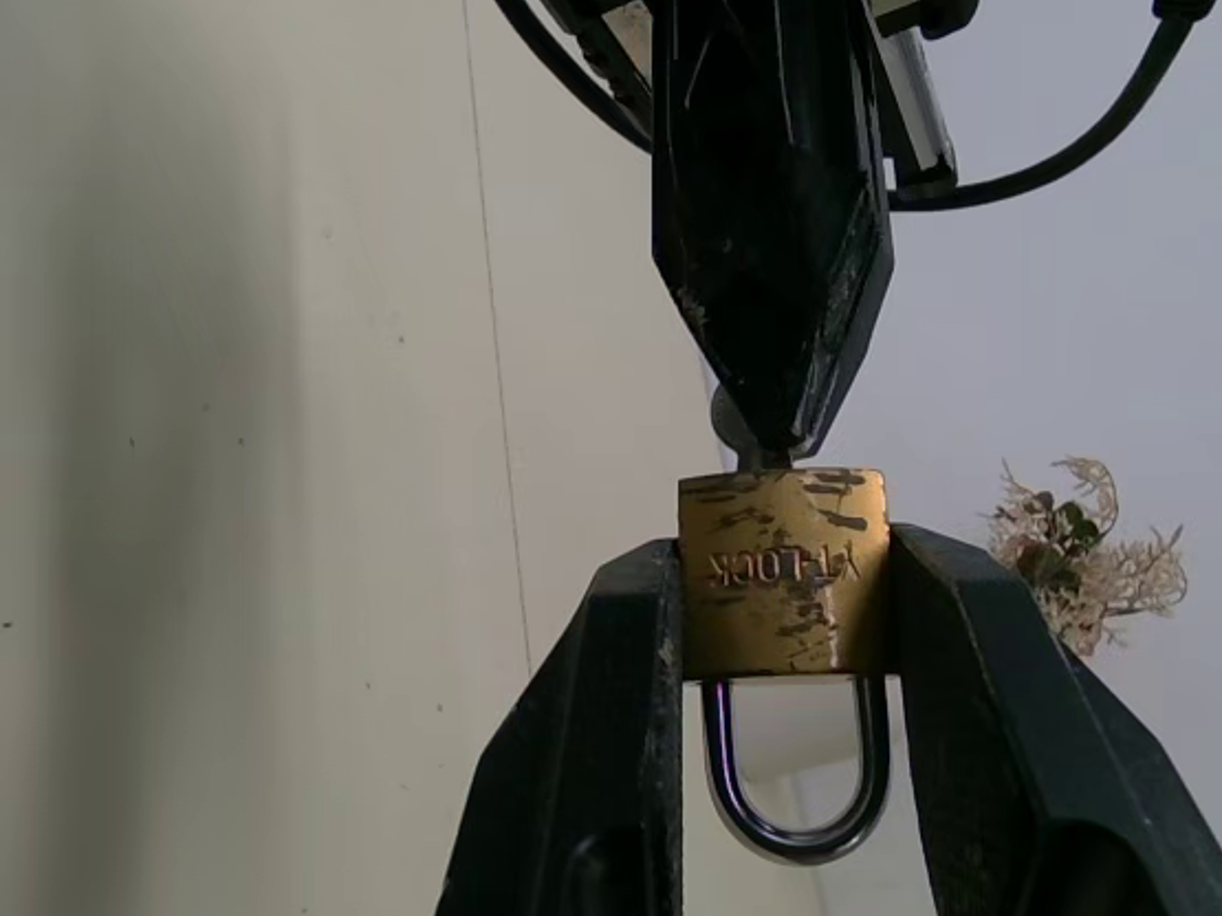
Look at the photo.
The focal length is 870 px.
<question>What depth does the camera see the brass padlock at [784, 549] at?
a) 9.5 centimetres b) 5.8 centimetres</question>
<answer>a) 9.5 centimetres</answer>
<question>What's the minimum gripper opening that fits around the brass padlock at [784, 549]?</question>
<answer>2.2 centimetres.</answer>
